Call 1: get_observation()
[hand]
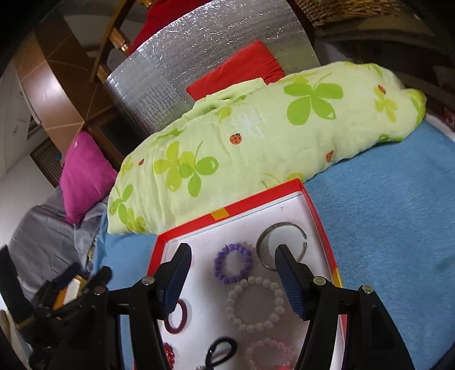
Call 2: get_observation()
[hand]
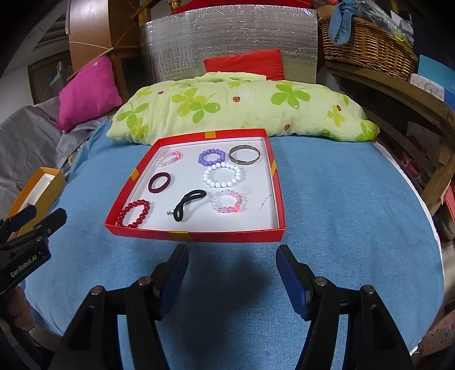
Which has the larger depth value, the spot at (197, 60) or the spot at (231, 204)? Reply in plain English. Depth comparison of the spot at (197, 60) and the spot at (231, 204): the farther is the spot at (197, 60).
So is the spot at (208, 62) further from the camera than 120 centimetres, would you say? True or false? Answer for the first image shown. False
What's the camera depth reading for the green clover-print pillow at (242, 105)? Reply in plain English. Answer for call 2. Seen from the camera, the green clover-print pillow at (242, 105) lies at a depth of 38.3 centimetres.
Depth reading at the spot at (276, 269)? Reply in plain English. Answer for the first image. The distance between the lens and the spot at (276, 269) is 17.9 centimetres.
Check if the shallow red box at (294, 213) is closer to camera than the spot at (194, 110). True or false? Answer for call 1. True
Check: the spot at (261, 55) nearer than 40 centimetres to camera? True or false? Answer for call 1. False
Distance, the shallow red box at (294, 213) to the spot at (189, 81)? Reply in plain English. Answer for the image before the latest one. Going straight from the shallow red box at (294, 213) to the spot at (189, 81) covers 78.3 centimetres.
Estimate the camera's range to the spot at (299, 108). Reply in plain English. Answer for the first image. The spot at (299, 108) lies at roughly 20.6 centimetres from the camera.
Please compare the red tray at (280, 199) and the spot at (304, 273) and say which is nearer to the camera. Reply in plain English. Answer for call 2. Of the red tray at (280, 199) and the spot at (304, 273), the lower depth value goes to the spot at (304, 273).
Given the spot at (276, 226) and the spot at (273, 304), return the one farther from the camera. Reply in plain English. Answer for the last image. Given the spot at (276, 226) and the spot at (273, 304), the farther one from the lens is the spot at (276, 226).
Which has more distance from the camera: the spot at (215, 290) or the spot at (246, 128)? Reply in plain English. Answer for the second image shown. In terms of distance to the camera, between the spot at (246, 128) and the spot at (215, 290) the larger belongs to the spot at (246, 128).
